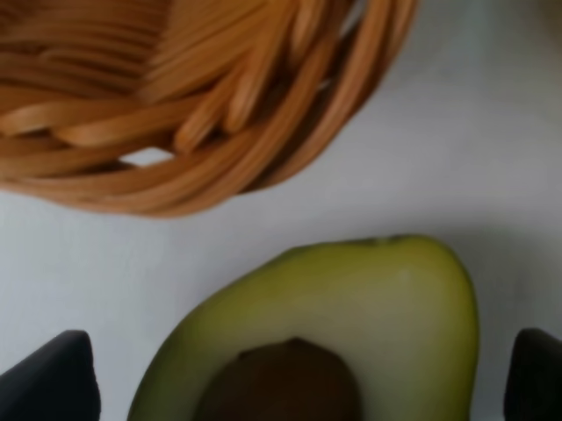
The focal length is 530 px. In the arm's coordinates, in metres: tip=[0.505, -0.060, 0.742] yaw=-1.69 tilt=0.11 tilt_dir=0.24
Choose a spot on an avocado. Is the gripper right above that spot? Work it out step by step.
Avocado: at (351, 324)
Where the gripper would land: (300, 350)
Offset right in the picture: about 0.011 m
Offset up in the picture: about 0.007 m
Picture right, in the arm's axes = (cos(yaw), sin(yaw)) = (cos(-1.69), sin(-1.69)) = (-0.119, -0.993)
Picture up, in the arm's axes = (-sin(yaw), cos(yaw)) = (0.993, -0.119)
Move = offset right * picture right + offset up * picture up = 0.011 * (-0.119, -0.993) + 0.007 * (0.993, -0.119) = (0.006, -0.012) m
Goal = tip + move = (0.505, -0.060) + (0.006, -0.012) = (0.511, -0.072) m
Distance to move = sqrt(0.006^2 + (-0.012)^2) = 0.013 m
Lined up (within 0.02 m)? 0.013 < 0.02, so yes
